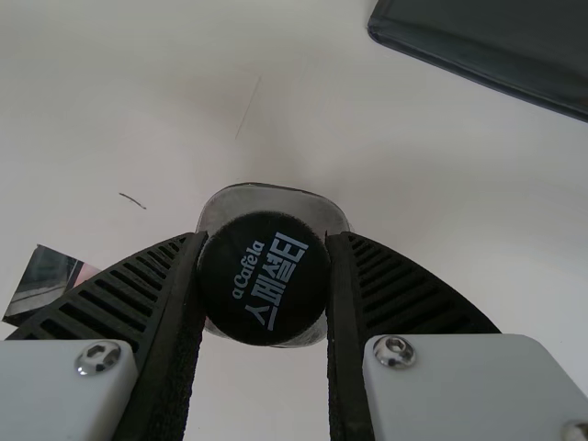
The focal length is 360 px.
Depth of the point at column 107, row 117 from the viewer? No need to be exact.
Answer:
27 centimeters
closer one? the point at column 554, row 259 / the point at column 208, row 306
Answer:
The point at column 208, row 306
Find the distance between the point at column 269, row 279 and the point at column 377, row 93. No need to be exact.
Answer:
22 centimeters
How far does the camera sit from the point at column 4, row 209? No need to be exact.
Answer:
26 centimeters
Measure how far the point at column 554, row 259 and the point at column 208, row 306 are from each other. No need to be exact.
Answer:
28 centimeters
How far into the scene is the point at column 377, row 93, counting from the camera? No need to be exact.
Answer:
27 centimeters
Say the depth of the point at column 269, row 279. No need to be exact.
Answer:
10 centimeters
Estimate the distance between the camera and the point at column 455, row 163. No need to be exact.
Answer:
27 centimeters
